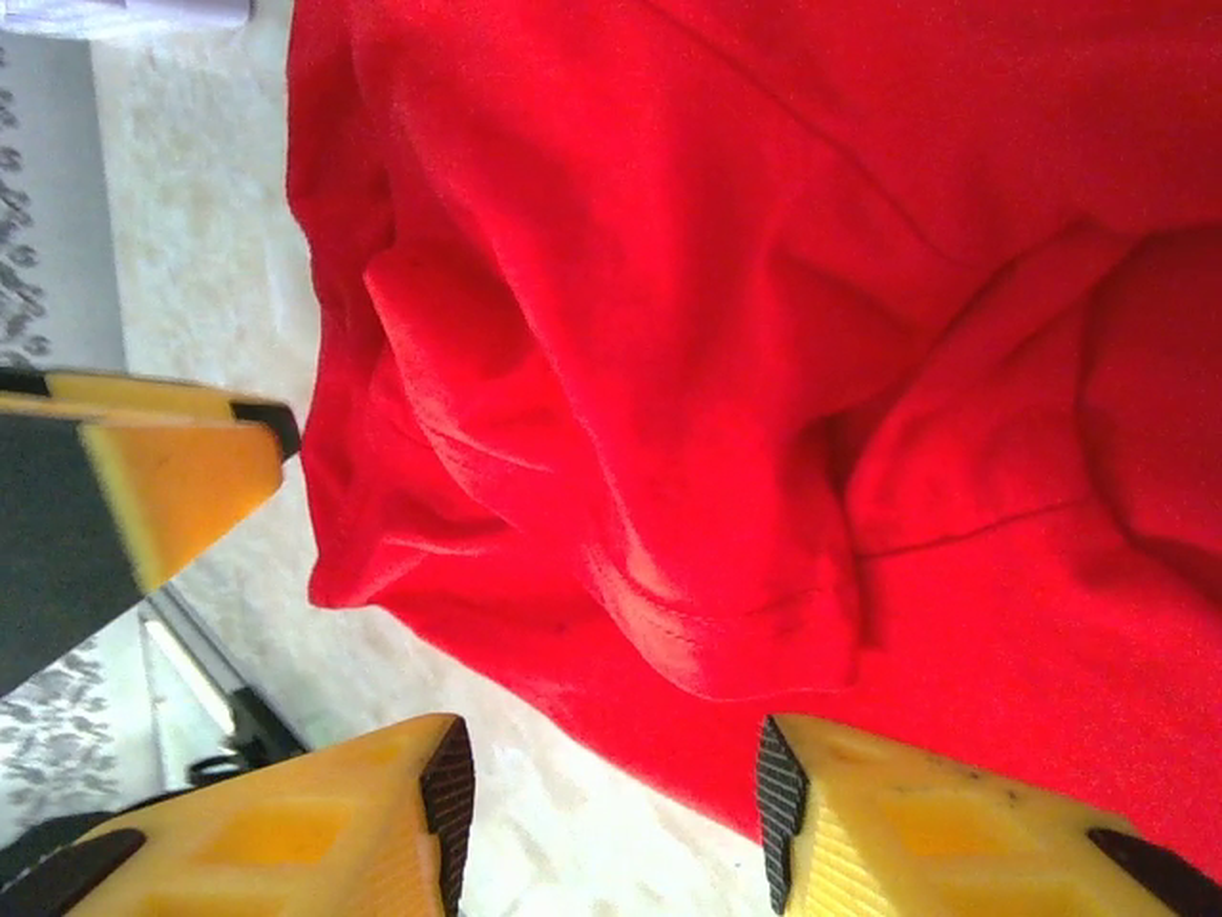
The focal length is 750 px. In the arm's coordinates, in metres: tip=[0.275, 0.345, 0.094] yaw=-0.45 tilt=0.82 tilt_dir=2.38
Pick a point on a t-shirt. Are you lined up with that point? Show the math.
T-shirt: at (764, 287)
Where the gripper would land, going straight down: (891, 586)
Gap right in the image ≈ -0.026 m
Gap up in the image ≈ 0.056 m
Image right, in the arm's axes = (cos(yaw), sin(yaw)) = (cos(-0.45), sin(-0.45)) = (0.900, -0.435)
Image up, in the arm's axes = (-sin(yaw), cos(yaw)) = (0.435, 0.900)
Move = gap right × image right + gap up × image up = -0.026 × (0.900, -0.435) + 0.056 × (0.435, 0.900) = (0.001, 0.062) m
New position = tip + move = (0.275, 0.345) + (0.001, 0.062) = (0.276, 0.407) m
Length of the move = √(0.001² + 0.062²) = 0.062 m
Lined up (within 0.02 m)? 0.062 ≥ 0.02, so no
